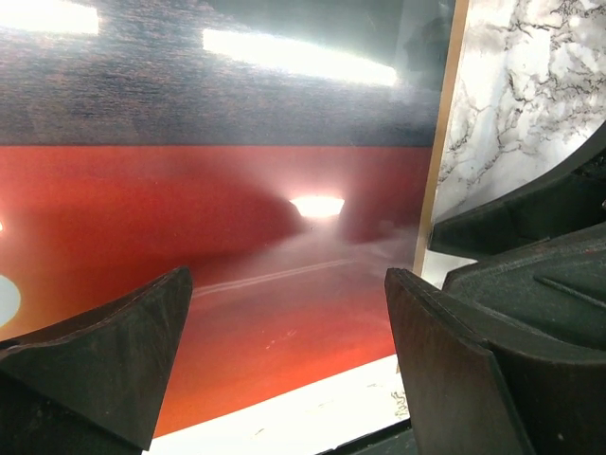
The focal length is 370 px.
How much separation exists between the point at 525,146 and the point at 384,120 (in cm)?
12.8

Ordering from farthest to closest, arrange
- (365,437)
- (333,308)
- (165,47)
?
(365,437)
(333,308)
(165,47)

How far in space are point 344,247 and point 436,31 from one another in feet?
0.374

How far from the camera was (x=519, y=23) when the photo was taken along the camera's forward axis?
0.208 m

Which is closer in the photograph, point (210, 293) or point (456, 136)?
point (210, 293)

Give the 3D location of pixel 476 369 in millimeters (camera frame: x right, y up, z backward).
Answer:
(34, -27, -73)

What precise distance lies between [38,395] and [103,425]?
2.6 centimetres

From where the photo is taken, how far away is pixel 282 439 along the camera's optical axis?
218 mm

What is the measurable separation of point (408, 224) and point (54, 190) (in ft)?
0.546

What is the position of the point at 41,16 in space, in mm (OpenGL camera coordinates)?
(-77, 62, -107)

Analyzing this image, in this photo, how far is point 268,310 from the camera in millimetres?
180

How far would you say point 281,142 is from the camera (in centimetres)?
15.6

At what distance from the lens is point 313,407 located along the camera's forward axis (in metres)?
0.221

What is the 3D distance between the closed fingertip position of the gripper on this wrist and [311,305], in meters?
0.049

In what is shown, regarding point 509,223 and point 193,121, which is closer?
point 193,121

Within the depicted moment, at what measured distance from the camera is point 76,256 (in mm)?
131

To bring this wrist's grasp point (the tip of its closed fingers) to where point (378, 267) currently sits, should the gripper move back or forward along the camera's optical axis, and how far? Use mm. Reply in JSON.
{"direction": "forward", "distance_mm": 58}

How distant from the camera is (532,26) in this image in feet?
0.701

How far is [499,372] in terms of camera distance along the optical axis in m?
0.065

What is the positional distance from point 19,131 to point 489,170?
0.781 ft

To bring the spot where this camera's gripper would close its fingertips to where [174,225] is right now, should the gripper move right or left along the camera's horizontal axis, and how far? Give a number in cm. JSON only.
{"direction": "left", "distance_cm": 4.5}

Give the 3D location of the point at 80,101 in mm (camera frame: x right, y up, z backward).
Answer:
(-72, 42, -117)

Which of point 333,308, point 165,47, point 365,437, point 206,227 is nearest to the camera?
point 165,47

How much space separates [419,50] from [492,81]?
6.4cm

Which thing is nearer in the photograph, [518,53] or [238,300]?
[238,300]

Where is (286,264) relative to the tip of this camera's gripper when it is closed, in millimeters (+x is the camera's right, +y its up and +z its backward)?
(-3, 3, -27)

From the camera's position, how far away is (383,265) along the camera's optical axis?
0.688 feet
